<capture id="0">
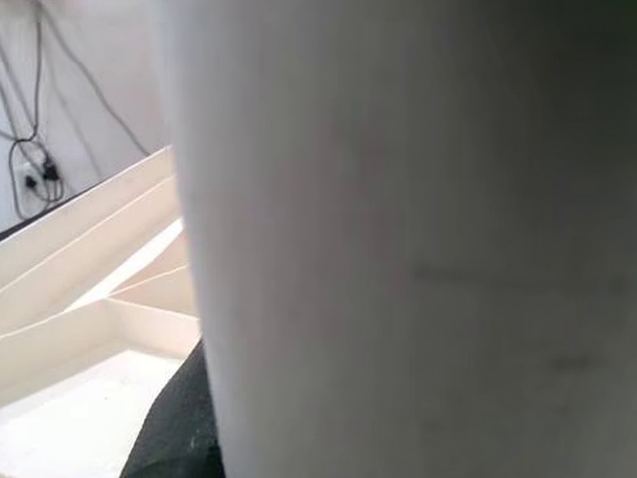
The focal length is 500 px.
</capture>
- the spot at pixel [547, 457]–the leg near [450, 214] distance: 3 cm
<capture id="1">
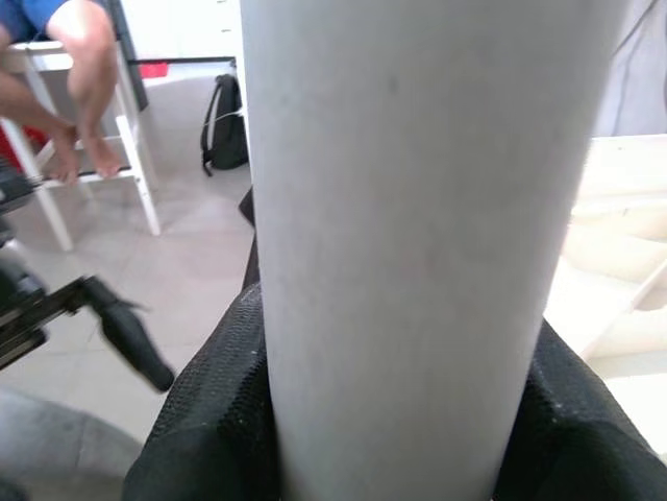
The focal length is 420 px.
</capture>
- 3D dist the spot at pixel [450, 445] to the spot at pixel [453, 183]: 3 cm
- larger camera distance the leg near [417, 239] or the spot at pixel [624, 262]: The spot at pixel [624, 262]
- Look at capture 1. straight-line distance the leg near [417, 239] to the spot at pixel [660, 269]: 34 cm
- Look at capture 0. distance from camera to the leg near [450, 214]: 4 cm
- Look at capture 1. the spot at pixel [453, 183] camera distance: 5 cm
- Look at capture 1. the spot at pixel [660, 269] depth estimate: 31 cm
